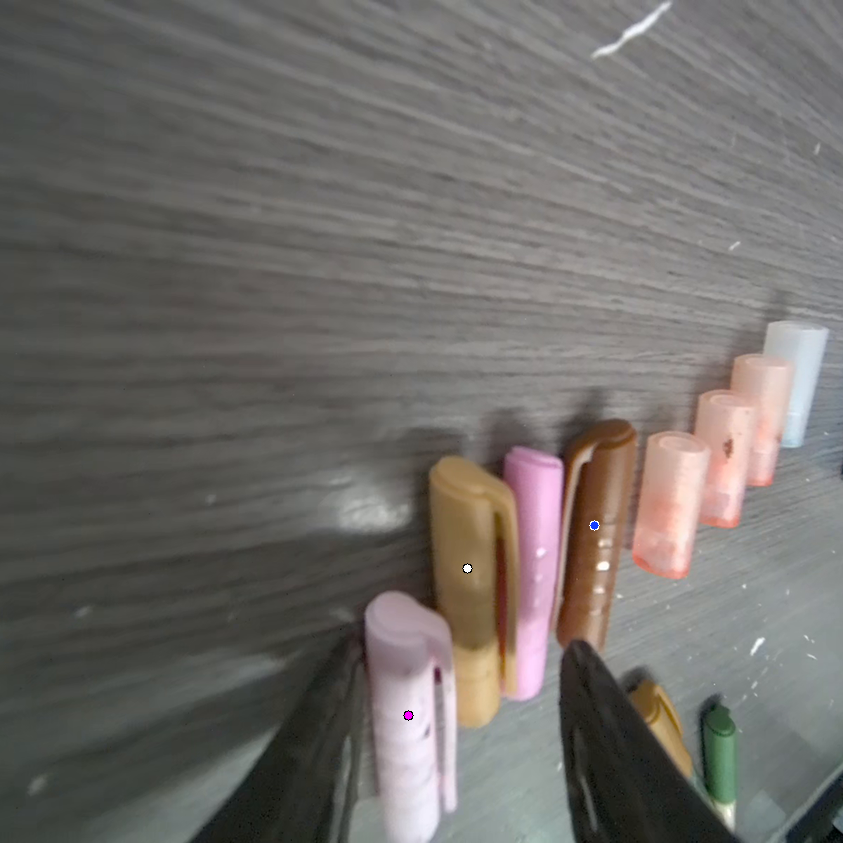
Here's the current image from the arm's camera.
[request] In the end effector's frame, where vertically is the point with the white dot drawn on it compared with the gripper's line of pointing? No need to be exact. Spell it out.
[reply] Two centimetres up
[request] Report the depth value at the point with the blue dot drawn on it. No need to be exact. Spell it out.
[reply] Eleven centimetres
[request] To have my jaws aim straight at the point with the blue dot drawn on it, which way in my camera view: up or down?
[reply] Up
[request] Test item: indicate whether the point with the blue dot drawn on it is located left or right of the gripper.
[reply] Right
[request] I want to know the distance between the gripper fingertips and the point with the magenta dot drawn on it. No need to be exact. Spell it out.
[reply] One centimetre
